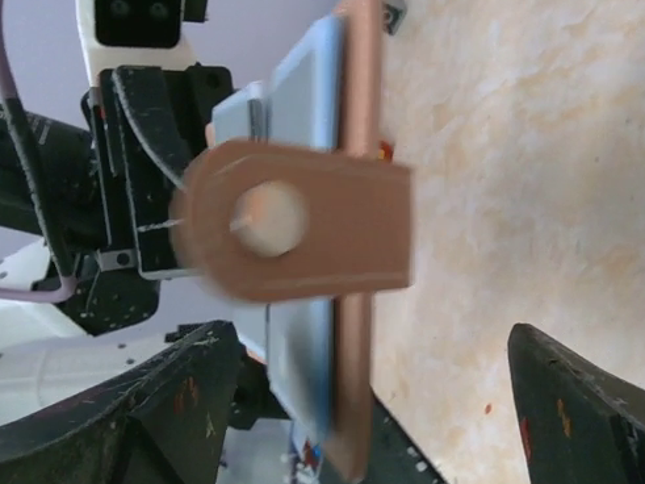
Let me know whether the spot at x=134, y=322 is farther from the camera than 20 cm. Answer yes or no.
yes
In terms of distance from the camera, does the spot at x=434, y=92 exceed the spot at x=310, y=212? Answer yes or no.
yes
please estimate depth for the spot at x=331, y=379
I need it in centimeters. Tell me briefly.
About 11.9 cm from the camera.
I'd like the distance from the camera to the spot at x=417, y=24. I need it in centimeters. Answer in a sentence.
The spot at x=417, y=24 sits about 54.7 cm away.
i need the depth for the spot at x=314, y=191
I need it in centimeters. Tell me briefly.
About 8.6 cm.
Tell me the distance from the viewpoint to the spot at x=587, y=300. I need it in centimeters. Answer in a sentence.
That's 28.8 cm.
